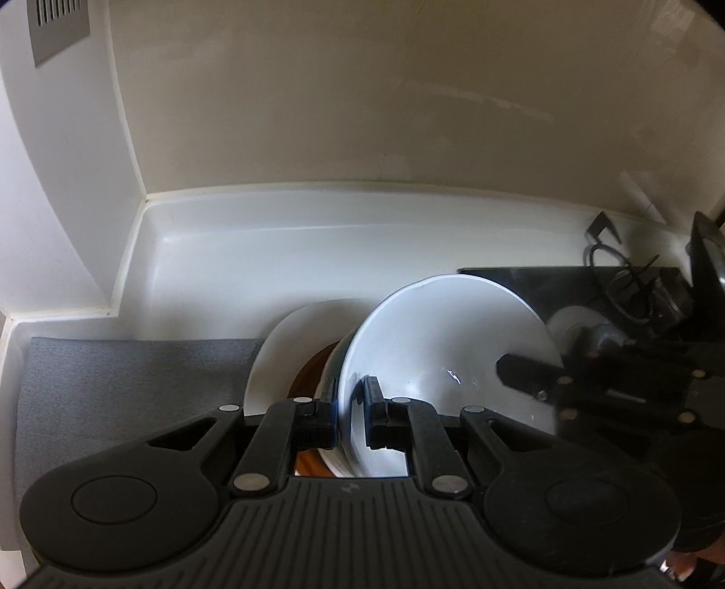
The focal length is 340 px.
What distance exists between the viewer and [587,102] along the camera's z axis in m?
0.293

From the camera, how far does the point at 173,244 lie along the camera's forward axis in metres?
0.337

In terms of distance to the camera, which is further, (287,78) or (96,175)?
(287,78)

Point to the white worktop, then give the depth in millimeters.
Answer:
[317,245], 372 millimeters

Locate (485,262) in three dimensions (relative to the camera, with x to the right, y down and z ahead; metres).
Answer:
(0.164, -0.055, 0.407)

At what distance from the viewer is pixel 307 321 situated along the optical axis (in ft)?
0.895

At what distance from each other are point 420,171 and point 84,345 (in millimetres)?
402

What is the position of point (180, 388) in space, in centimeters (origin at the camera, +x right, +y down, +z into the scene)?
(-14.8, 7.0, 24.8)

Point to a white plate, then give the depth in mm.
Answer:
(290,335), 265 mm

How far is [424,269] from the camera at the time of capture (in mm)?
382

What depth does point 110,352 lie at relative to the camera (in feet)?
0.795

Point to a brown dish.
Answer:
(313,367)

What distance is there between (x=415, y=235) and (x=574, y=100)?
0.281 metres

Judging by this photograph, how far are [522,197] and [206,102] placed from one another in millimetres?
418

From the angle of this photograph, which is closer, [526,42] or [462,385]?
[462,385]

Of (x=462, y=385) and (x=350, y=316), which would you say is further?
(x=350, y=316)

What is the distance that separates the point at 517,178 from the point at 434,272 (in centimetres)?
18.6

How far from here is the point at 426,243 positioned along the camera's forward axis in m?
0.403

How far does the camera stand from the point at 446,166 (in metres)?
0.367

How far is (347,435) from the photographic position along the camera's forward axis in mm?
120

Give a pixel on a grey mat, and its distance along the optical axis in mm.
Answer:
(135, 376), 241 mm

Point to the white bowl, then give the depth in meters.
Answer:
[434,345], 0.174 meters
